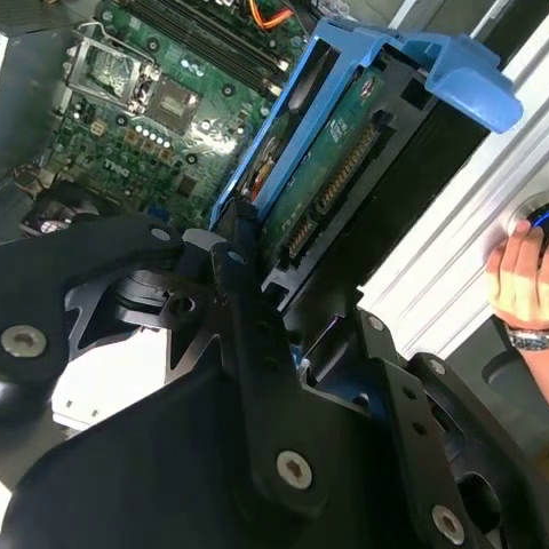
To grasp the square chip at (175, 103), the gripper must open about 40 mm.
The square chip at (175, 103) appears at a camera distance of 420 mm.
